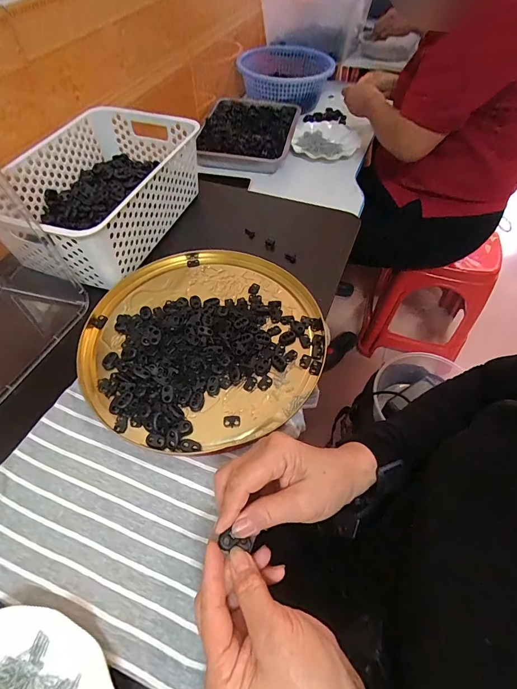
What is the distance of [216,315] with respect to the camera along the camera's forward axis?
45.6 centimetres

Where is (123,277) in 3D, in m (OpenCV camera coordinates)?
(-0.189, -0.094, 0.502)

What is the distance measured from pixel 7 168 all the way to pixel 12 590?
520 millimetres

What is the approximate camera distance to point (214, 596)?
25.2 centimetres

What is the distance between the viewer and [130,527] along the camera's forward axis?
0.33 meters

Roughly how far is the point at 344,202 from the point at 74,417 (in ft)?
2.47

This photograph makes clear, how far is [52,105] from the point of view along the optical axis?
1.907 ft

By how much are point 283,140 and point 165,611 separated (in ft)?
3.18

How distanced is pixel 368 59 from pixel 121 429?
4.781 feet

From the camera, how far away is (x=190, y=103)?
958mm

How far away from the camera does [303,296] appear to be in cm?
49.0

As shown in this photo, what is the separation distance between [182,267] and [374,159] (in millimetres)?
595

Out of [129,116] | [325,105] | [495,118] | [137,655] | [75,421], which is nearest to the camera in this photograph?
[137,655]

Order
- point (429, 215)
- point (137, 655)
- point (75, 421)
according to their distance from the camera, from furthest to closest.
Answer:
point (429, 215) > point (75, 421) > point (137, 655)

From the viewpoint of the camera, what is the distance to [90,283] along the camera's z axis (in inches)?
19.66

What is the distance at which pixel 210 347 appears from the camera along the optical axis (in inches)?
16.61

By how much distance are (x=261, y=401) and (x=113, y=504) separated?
0.18 meters

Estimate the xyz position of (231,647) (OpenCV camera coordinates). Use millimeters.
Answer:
(-17, 197, 232)

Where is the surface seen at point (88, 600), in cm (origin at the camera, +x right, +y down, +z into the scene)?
(-14.0, 21.1, 29.6)

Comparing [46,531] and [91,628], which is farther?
[46,531]

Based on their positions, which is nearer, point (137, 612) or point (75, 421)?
point (137, 612)

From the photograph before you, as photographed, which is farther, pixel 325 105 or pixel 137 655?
pixel 325 105

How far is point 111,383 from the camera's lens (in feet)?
1.36
